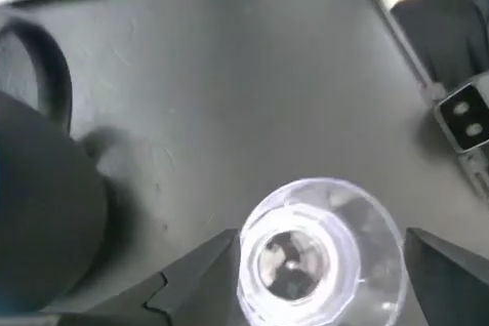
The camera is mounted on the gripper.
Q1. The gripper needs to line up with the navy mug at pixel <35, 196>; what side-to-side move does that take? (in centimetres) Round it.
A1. Roughly 10 cm to the left for the navy mug at pixel <35, 196>.

